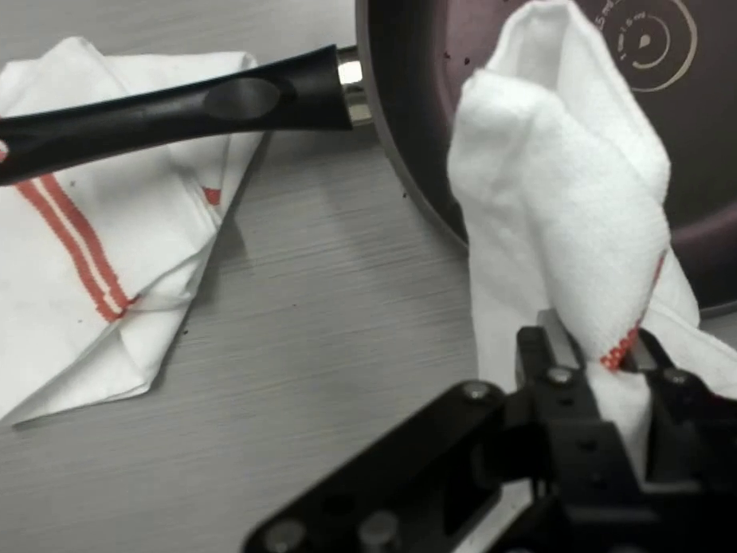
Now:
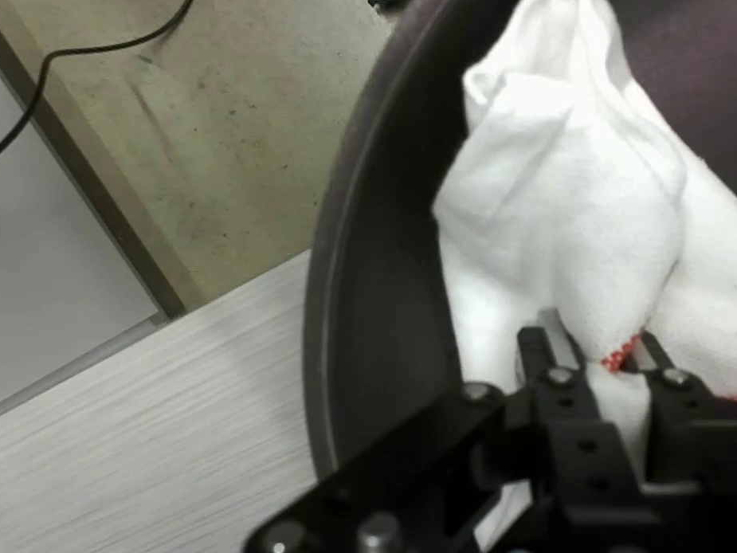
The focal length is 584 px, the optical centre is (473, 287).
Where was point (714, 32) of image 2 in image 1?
out of view
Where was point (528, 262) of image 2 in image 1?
moved
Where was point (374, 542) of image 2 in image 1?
on the gripper
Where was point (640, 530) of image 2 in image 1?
on the gripper
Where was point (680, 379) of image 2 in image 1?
on the gripper
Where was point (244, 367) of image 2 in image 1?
out of view
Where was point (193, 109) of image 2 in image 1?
out of view
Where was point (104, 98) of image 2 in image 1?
out of view
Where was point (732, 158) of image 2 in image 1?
out of view
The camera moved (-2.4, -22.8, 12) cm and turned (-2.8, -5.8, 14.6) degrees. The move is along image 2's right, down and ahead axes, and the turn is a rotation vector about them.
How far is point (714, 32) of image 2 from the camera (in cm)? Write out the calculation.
Same point in image 1: out of view, so can't triangulate
Depth by eye: about 17.4 cm
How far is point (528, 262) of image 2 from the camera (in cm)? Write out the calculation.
Same point in image 1: it moved, so can't triangulate
Depth by eye: about 15.4 cm
